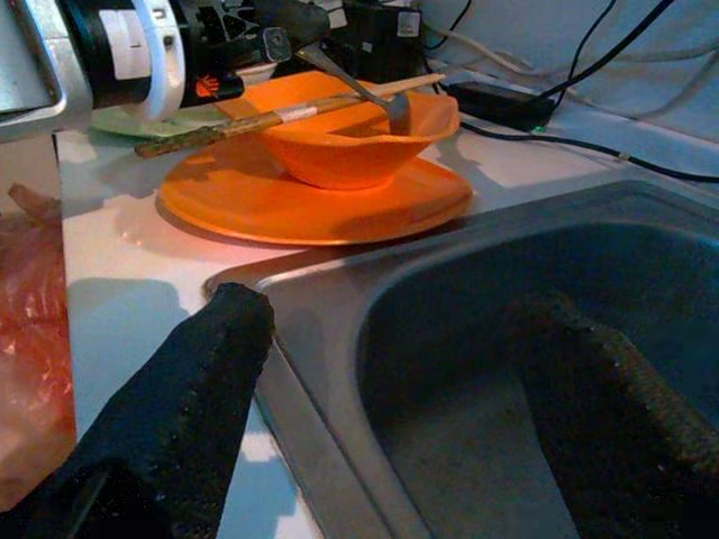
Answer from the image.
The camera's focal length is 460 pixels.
Quick one: depth of the spot at pixel (308, 434)? [inches] Leave out the unit.
7.3
How far is the spot at pixel (72, 98) located from the spot at pixel (336, 235)? [inches] Leave out the unit.
6.4
What is the depth separation between the spot at pixel (135, 51) and the spot at pixel (345, 104), the farther of the two? [inches] Leave out the unit.
6.1
Distance, the spot at pixel (345, 104) to the spot at pixel (308, 434)? [inches] Leave out the unit.
9.5
Where along the depth axis is the spot at pixel (349, 233), counting from the camera? [inches] Leave out the unit.
11.8
